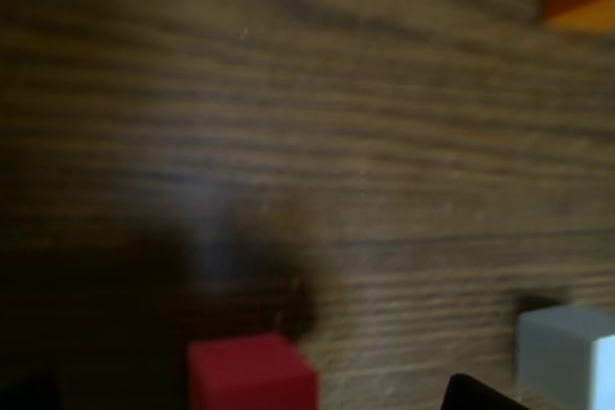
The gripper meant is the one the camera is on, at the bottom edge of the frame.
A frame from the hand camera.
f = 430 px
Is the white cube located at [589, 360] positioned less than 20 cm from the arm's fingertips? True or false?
True.

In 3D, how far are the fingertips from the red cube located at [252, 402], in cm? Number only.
0.4

